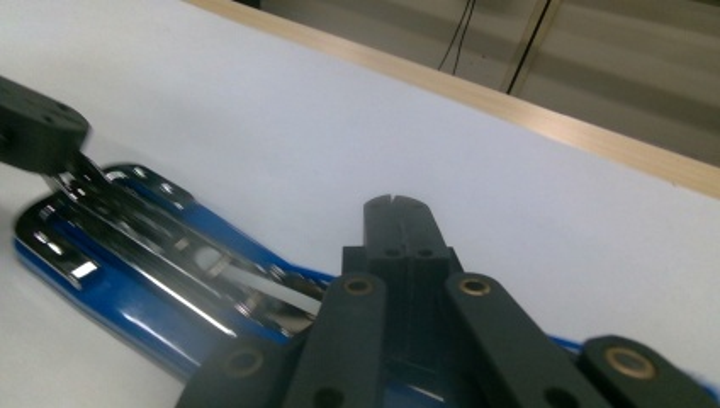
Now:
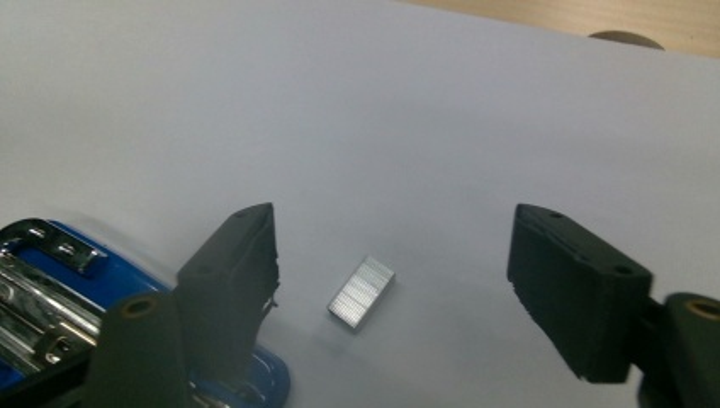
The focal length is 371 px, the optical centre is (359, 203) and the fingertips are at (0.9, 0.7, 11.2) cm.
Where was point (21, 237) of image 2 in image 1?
[126, 174]
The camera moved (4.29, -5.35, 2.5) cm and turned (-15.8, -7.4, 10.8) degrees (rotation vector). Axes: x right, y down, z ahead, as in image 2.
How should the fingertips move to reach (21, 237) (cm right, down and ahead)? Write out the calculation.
Same point in image 1: (126, 174)
Lens distortion: small
With the camera's turn undone = (126, 174) rotated by (15.8, 7.4, -10.8) degrees = (169, 113)
Shift in x = 169 - 21 = 148 px
Pixels from centre = 169 - 359 = -190 px
Depth = (focal length * move right - pixels from centre * move ahead) / shift = (371 * 4.29 - (-190) * 2.5) / 148 = (1591.59 - (-475)) / 148 = 2066.59 / 148 = 14.0 cm
Right of the camera = (x - centre x) * depth / focal length = (21 - 359) * 14.0 / 371 = -12.8 cm
Down from the camera = (y - centre y) * depth / focal length = (237 - 203) * 14.0 / 371 = 1.3 cm
From the fingertips = (right, down, depth) - fingertips = (-12.8, 1.3, 14.0) - (0.9, 0.7, 11.2) = (-13.7, 0.6, 2.8) cm
Between the fingers? no
